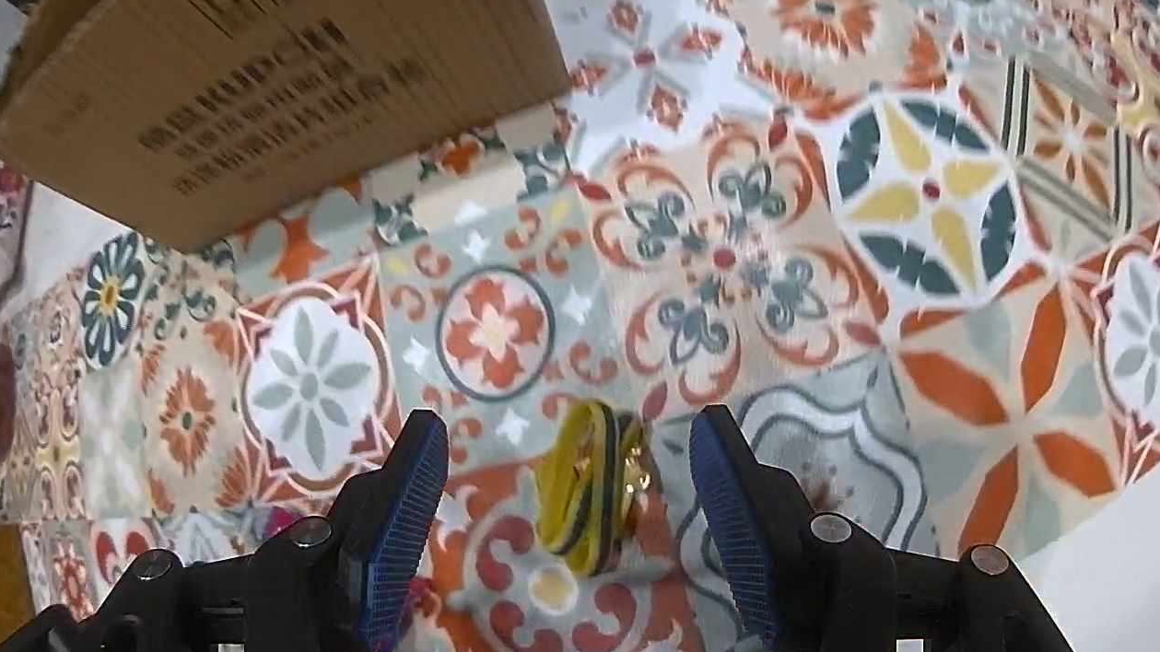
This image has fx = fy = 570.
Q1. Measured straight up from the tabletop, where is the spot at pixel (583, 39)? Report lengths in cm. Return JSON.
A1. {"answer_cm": 0.0}

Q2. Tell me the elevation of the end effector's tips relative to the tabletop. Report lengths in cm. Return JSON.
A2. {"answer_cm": 7.1}

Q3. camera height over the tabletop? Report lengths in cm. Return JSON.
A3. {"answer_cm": 20.1}

